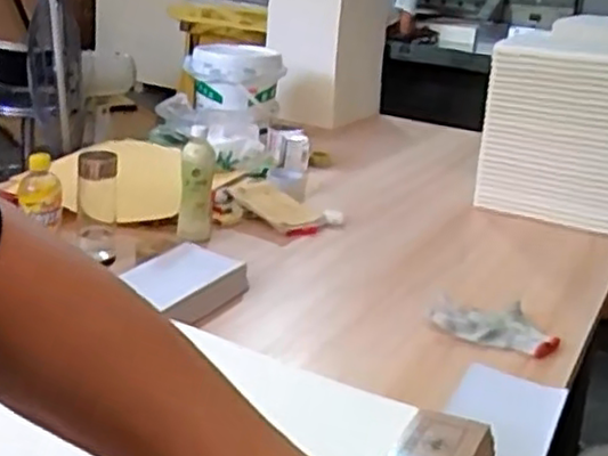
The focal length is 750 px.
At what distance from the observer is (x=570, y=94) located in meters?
1.563

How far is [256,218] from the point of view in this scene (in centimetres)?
151.3

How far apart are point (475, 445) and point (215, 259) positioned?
687 mm

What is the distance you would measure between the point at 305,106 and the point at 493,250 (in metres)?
0.911

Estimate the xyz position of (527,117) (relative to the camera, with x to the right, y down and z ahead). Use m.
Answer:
(0.489, -0.243, 1.639)

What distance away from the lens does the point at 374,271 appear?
54.99 inches

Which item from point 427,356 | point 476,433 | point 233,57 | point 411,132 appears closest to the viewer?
point 476,433

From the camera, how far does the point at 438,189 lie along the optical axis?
1915 mm

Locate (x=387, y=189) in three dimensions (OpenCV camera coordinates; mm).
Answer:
(211, -101, 1920)

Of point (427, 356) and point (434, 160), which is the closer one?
point (427, 356)

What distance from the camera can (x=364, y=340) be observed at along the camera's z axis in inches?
45.50

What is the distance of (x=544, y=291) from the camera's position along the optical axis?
1.368 m

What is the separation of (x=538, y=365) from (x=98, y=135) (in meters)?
1.441

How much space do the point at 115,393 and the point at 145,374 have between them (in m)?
0.016

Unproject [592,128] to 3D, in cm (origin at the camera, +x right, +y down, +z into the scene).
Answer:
(60.6, -21.2, 158.0)

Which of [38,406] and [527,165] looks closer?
[38,406]

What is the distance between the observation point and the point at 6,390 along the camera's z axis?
37.1 cm

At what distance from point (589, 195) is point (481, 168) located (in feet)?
0.774

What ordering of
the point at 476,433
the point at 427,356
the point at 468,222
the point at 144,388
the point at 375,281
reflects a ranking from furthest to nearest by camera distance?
the point at 468,222
the point at 375,281
the point at 427,356
the point at 476,433
the point at 144,388

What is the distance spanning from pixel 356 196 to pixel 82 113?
2.596 ft

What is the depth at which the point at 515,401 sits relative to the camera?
3.279 feet

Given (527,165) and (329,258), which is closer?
(329,258)

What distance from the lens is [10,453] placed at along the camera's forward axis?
56.3 centimetres
